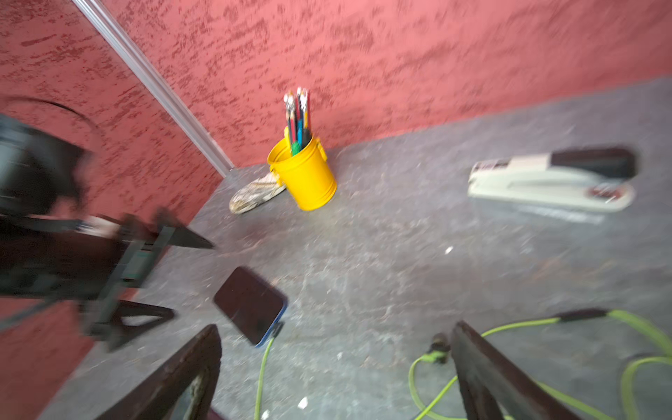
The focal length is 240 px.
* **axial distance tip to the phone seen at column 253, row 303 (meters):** 0.21
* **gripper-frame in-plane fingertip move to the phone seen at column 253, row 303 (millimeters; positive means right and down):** (-127, 208)
